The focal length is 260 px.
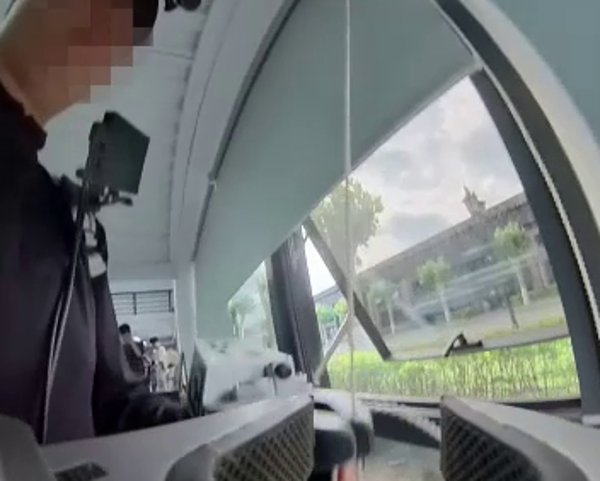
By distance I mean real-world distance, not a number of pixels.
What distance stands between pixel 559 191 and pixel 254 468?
0.366 meters

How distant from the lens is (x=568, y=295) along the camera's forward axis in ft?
0.638

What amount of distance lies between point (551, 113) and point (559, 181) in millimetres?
91

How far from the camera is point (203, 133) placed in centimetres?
177.7

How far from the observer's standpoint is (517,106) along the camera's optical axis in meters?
0.251

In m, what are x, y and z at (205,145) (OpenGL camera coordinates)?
(-0.685, 0.667, -1.855)

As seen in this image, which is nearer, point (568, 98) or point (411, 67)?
point (568, 98)

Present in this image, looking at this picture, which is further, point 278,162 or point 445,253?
point 278,162

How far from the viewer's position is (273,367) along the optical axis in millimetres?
222

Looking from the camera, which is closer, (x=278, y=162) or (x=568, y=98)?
(x=568, y=98)

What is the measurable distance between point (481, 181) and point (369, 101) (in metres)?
0.326

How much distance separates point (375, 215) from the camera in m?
0.802

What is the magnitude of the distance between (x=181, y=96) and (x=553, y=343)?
7.743ft

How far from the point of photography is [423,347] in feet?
2.441

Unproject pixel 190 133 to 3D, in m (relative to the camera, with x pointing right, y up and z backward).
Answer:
(-0.805, 0.758, -1.848)

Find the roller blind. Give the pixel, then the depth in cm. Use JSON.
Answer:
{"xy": [324, 99], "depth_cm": 70.5}

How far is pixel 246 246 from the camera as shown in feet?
4.170

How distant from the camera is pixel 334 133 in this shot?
64.9 centimetres
